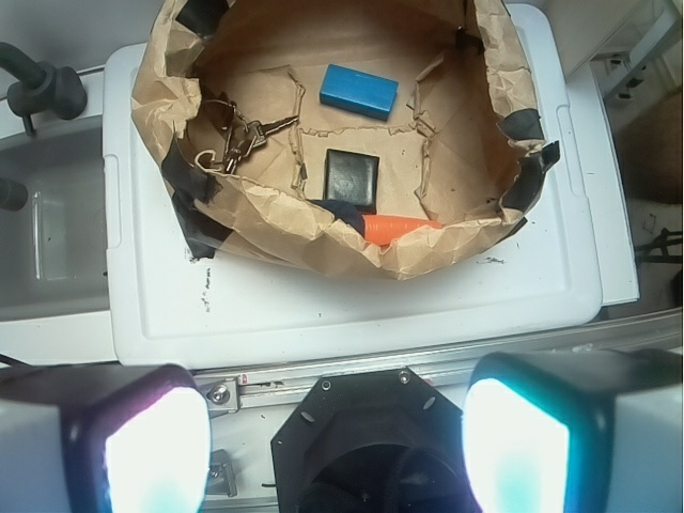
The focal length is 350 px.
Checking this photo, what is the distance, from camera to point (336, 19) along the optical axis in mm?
299

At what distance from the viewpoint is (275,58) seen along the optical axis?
0.31m

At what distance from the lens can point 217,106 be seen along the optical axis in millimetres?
308

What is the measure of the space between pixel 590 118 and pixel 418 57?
173mm

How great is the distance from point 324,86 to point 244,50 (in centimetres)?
8.2

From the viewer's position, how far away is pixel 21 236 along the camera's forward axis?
0.36 m

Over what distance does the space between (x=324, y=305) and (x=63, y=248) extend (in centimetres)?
28.3

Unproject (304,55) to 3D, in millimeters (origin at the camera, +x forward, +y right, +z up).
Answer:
(309, -19, 185)

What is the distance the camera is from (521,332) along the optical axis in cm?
29.7

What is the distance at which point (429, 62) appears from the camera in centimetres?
30.5

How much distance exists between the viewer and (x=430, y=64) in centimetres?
30.4

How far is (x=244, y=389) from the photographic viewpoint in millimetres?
303

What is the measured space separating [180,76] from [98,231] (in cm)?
21.4

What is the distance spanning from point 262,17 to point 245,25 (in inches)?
0.62

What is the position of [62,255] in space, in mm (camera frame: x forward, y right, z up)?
(353, -275, 6)

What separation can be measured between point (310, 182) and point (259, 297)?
4.28 inches

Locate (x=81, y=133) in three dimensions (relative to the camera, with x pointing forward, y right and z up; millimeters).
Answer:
(347, -252, 133)

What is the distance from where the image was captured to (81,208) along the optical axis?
0.36 metres
